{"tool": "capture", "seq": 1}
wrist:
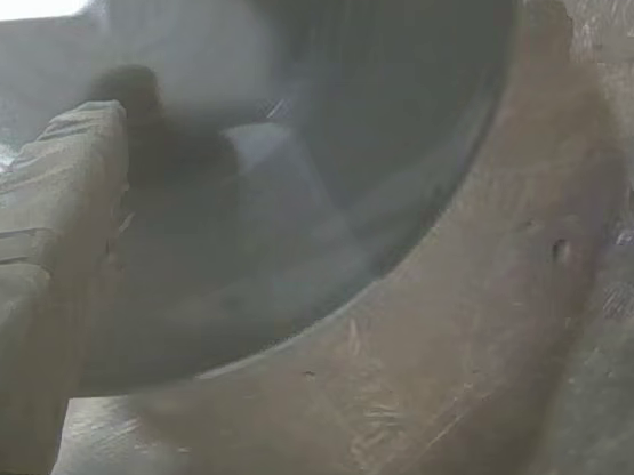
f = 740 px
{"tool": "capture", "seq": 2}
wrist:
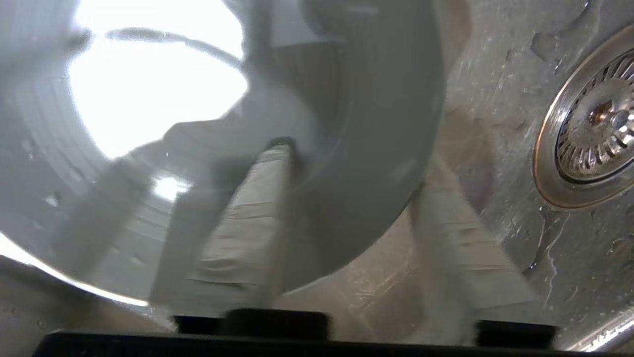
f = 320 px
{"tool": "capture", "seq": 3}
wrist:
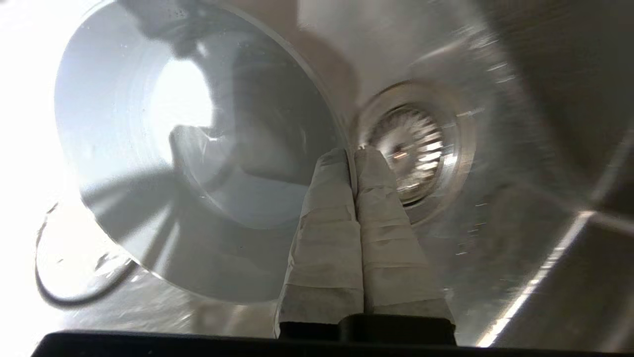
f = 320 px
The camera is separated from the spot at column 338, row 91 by 23.1 centimeters.
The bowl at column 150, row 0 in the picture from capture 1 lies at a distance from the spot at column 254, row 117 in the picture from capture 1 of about 3.4 centimeters.
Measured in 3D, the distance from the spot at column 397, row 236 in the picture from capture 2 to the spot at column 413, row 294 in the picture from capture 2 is 5.3 centimeters.
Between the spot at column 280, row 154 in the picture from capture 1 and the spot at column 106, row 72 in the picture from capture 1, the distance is 4.4 centimeters.
